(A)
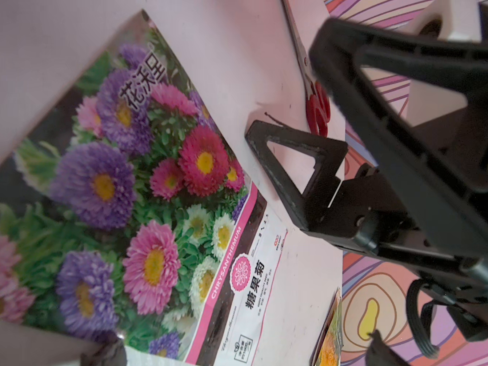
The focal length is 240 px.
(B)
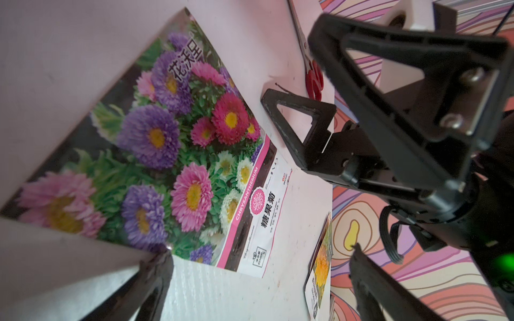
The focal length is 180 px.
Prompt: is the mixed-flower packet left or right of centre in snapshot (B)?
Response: left

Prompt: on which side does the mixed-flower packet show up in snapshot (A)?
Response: left

